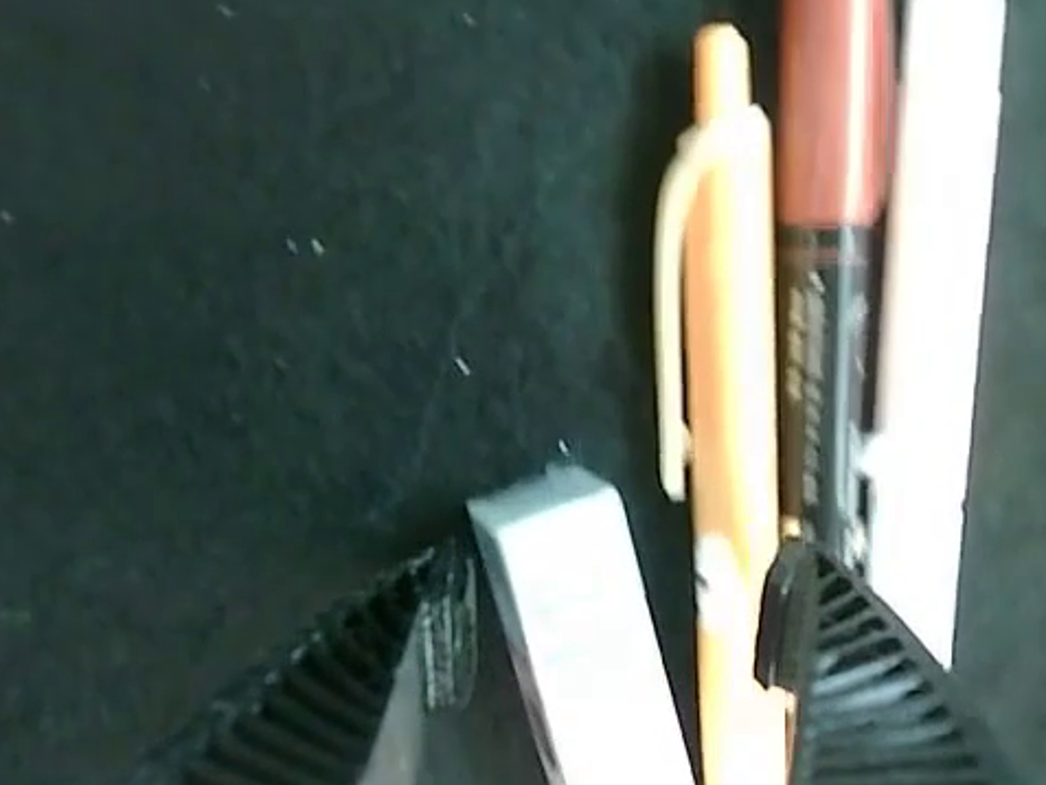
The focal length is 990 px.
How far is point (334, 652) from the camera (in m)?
0.107
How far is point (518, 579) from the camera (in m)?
0.127
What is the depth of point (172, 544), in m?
0.129
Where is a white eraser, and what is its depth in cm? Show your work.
Position in the image: (580, 726)
Edge pixels: (534, 725), (669, 687)
Span in the image = √((669 − 534)² + (725 − 687)²) = 140 px
True span ≈ 1.9 cm
Depth = focal length × true span / span in the image = 990 × 1.9 / 140 = 13.4 cm
